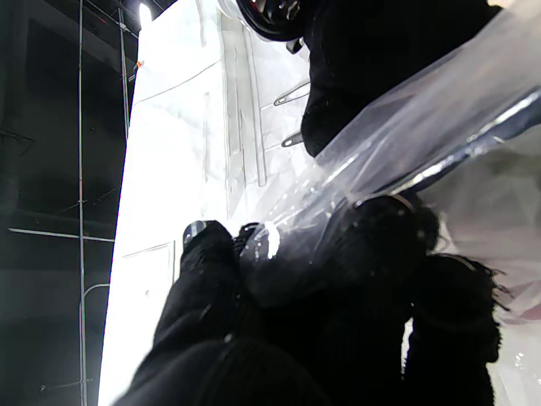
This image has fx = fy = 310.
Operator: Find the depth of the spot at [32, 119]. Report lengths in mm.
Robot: Depth: 1939mm.
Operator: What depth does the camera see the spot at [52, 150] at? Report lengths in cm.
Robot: I'd say 197.0cm.
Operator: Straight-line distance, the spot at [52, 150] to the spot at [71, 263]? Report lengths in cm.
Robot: I get 70.0cm.
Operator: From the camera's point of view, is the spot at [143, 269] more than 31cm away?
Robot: yes
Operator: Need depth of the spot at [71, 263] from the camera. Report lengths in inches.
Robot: Depth: 73.8in.
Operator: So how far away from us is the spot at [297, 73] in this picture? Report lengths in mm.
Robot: Its depth is about 710mm.
